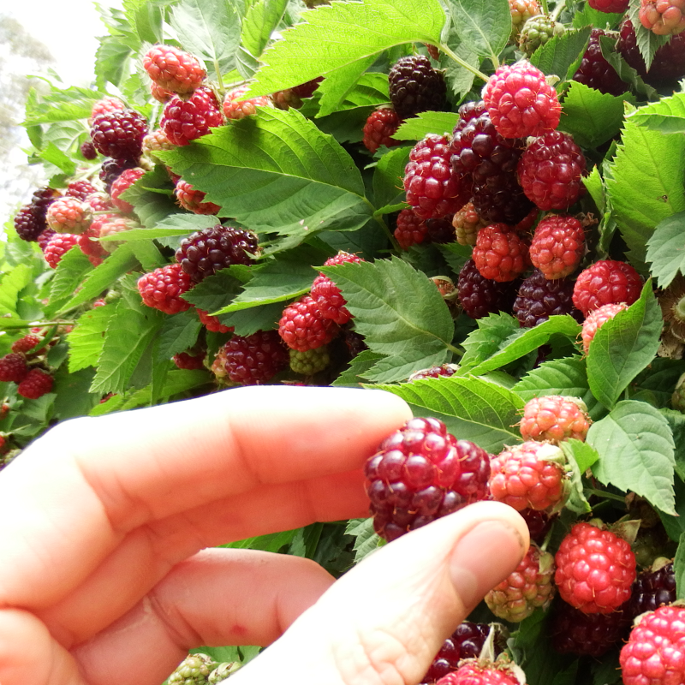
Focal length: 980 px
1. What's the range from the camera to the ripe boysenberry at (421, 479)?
about 20.5 cm
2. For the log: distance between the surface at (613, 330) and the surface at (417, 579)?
about 7.4 cm
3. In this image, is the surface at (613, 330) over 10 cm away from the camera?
yes
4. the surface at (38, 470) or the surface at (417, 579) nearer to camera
the surface at (417, 579)
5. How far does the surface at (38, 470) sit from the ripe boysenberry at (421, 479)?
about 10.4 cm
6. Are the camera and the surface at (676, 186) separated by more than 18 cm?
yes
